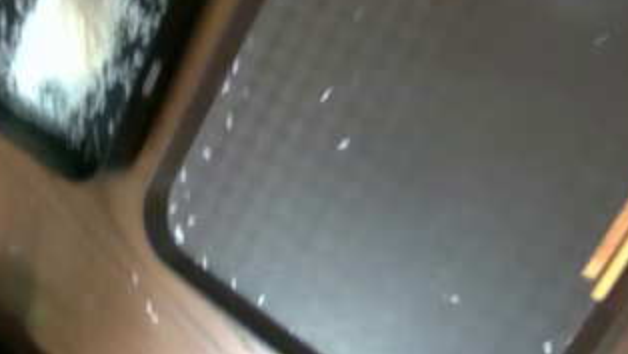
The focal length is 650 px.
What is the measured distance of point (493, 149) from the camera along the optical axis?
1.241ft

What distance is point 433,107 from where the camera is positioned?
1.286 ft

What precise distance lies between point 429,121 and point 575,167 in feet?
0.28

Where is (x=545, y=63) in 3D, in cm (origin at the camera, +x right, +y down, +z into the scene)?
(13.0, -6.4, 36.7)

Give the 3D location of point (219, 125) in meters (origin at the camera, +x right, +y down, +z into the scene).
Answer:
(-0.066, -0.036, 0.451)

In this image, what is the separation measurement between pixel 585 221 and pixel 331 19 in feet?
0.64

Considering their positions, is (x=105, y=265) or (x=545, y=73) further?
(x=105, y=265)

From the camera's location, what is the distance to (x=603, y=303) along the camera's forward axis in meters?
0.35

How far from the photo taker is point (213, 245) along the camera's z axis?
453 millimetres

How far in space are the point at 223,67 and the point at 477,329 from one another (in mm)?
239

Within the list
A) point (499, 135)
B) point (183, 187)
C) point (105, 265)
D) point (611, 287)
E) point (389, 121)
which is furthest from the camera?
point (105, 265)

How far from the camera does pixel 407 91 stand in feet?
1.31

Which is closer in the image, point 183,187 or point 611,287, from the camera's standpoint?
point 611,287

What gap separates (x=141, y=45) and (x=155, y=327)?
20.9 centimetres

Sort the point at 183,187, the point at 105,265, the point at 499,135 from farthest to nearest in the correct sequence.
1. the point at 105,265
2. the point at 183,187
3. the point at 499,135

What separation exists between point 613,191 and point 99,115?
1.181 feet

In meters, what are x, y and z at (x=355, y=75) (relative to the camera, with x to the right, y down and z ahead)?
(0.026, -0.065, 0.412)

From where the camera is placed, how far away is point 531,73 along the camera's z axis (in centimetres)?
37.0

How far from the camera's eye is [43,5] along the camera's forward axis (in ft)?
1.70

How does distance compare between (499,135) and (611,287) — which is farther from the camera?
(499,135)

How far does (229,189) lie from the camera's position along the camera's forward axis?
44.8cm

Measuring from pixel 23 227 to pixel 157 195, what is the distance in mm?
143

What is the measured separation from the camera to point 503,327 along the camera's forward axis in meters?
0.37
